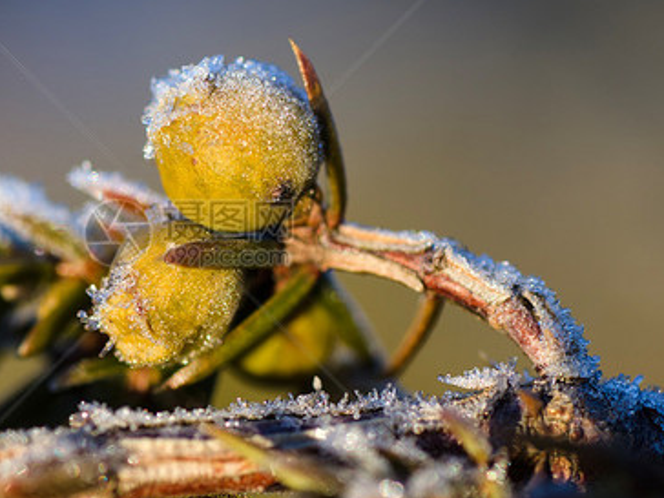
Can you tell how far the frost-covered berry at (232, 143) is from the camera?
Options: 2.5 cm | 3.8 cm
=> 3.8 cm
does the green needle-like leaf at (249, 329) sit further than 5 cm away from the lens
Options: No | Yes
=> No
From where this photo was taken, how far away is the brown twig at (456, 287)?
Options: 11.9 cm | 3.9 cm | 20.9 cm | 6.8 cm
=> 3.9 cm
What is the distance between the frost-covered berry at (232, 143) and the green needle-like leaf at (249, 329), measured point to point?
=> 0.7 cm.
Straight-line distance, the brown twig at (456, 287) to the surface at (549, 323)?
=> 0.4 cm.
